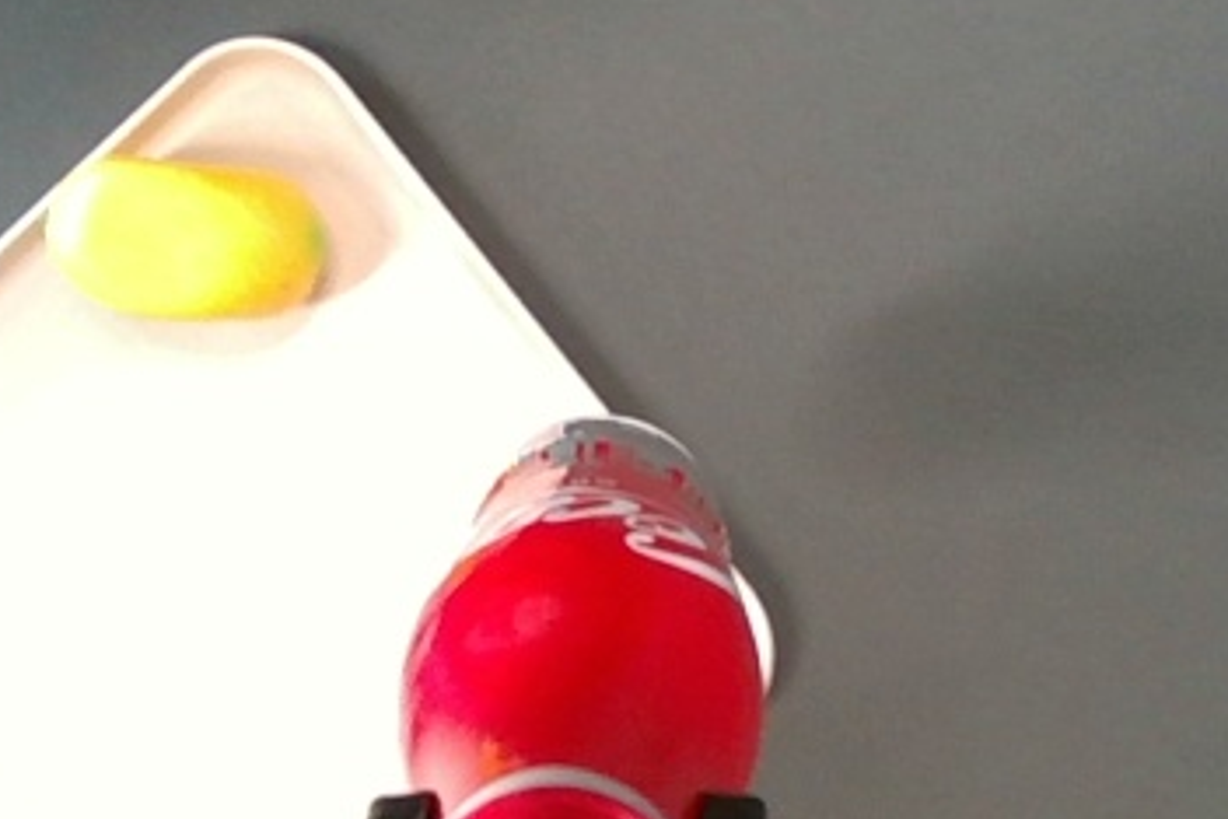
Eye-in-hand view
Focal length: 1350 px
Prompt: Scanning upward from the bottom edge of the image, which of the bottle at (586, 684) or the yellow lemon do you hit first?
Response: The bottle

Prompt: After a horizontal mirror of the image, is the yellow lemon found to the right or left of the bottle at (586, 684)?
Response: Right

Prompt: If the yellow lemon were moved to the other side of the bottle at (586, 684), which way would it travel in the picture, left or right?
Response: Right

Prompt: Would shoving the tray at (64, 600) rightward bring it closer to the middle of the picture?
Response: Yes

